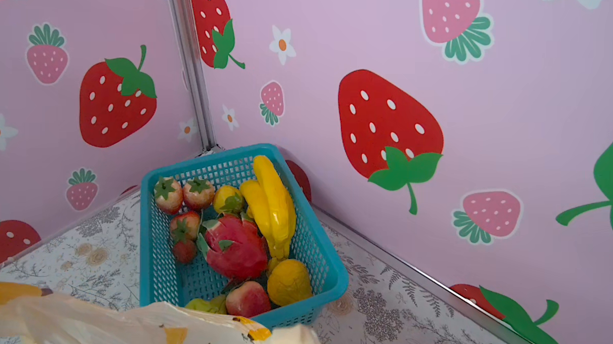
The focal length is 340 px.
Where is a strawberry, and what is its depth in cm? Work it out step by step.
Pixel: (392, 135)
Edge pixels: (338, 98), (434, 173)
Apparent size = sqrt((434 - 338)^2 + (173 - 98)^2) = 122 px
Real size: about 17.9 cm
Distance from the camera = focal length * real size / apparent size = 340 * 17.9 / 122 = 49.9 cm
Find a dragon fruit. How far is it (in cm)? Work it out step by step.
Pixel: (230, 245)
Edge pixels: (205, 257), (264, 239)
Apparent size = sqrt((264 - 205)^2 + (257 - 239)^2) = 62 px
Real size: about 9.4 cm
Distance from the camera = focal length * real size / apparent size = 340 * 9.4 / 62 = 51.5 cm
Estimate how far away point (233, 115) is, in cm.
80.3
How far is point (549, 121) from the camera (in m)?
0.36
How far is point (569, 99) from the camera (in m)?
0.34
